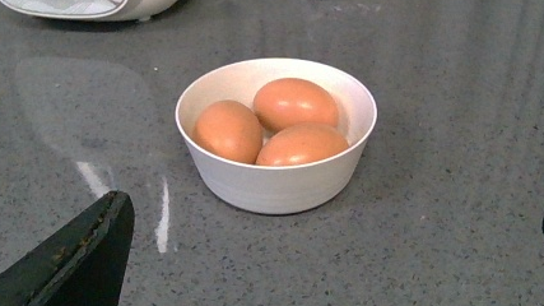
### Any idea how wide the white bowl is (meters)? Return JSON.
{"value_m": 0.108}

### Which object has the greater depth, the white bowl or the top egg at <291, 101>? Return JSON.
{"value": "top egg"}

